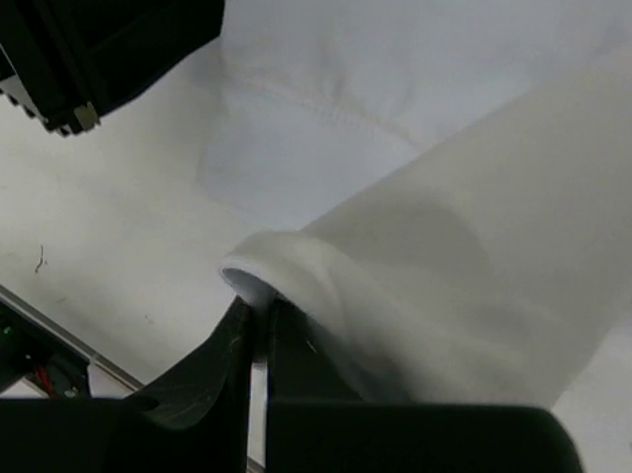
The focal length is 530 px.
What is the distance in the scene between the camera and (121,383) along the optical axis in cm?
44.8

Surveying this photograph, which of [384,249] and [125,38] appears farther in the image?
[125,38]

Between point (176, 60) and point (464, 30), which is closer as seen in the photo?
point (464, 30)

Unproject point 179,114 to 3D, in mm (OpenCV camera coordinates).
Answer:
(-75, -66, 283)

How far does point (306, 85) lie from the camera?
0.24m

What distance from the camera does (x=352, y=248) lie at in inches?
6.33

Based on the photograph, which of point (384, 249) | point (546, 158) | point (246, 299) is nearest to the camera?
point (246, 299)

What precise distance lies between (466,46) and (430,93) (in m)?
0.02

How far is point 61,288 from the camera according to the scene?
0.44 meters

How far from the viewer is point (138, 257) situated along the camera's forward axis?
0.36 metres

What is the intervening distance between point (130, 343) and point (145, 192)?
156 mm

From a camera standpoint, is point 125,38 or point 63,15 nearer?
point 63,15

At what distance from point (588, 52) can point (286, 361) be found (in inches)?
6.04

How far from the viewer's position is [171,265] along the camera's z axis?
0.35m

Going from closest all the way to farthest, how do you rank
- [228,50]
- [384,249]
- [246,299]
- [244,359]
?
[244,359]
[246,299]
[384,249]
[228,50]

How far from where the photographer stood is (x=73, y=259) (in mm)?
406

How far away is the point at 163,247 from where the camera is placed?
0.34 m

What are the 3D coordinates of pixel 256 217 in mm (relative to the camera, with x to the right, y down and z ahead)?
(-33, -10, 289)

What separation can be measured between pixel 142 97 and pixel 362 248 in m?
0.19

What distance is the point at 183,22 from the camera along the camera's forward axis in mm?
217

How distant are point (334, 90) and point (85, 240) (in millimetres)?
248

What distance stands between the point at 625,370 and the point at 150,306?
0.30 m

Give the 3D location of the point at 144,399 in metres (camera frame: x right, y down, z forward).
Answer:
(-0.024, 0.023, 0.071)
